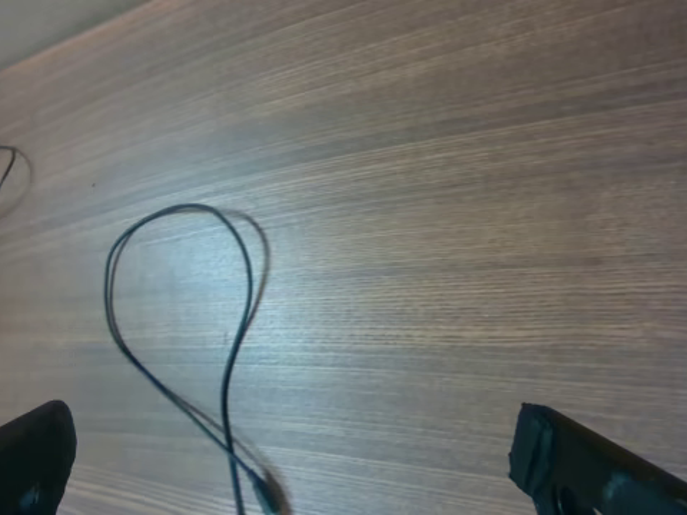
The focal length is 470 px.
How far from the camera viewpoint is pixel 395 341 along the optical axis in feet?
1.125

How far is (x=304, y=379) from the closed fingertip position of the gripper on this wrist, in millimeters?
278

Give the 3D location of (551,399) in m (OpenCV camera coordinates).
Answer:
(0.129, 0.089, 0.302)

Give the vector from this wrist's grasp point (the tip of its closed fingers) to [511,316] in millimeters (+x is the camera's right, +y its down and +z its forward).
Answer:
(119, 5, 223)

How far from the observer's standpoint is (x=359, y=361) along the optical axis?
13.81 inches

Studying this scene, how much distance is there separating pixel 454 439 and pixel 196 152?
13.15 inches

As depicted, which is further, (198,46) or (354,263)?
(198,46)

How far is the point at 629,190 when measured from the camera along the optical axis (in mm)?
302

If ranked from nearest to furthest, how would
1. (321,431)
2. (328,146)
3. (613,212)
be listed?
(613,212), (321,431), (328,146)

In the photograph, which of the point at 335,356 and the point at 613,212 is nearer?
the point at 613,212

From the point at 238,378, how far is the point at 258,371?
0.83 inches

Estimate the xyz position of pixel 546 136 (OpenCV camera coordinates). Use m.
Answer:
(0.135, -0.081, 0.324)

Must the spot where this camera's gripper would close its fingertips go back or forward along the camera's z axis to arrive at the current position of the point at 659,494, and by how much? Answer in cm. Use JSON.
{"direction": "back", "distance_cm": 3.0}

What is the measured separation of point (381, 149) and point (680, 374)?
23.8 centimetres

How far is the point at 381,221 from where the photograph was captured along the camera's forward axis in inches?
14.15

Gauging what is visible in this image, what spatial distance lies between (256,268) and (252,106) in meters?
0.151

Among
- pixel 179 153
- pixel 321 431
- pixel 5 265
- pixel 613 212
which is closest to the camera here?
pixel 613 212

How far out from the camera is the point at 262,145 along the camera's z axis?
1.347ft

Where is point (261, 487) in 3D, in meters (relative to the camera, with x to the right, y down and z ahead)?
(-0.066, 0.183, 0.363)

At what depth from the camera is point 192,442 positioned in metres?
0.396

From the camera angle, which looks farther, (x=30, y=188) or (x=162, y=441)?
(x=30, y=188)

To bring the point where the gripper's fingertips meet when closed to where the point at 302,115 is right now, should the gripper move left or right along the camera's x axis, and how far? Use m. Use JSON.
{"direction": "left", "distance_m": 0.027}

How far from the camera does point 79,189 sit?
0.497 m

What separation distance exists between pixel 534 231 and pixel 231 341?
0.827 ft

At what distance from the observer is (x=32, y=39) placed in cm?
55.0

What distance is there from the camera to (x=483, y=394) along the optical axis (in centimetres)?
31.7

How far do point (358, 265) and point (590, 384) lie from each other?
0.554 feet
